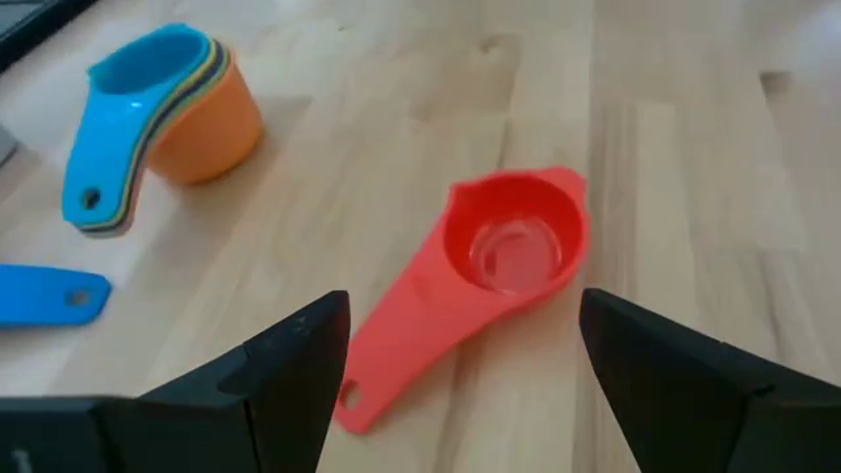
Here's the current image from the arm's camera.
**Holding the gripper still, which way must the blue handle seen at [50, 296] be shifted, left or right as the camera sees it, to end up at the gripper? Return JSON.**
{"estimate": "right"}

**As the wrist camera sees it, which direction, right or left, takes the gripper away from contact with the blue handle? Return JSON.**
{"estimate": "right"}

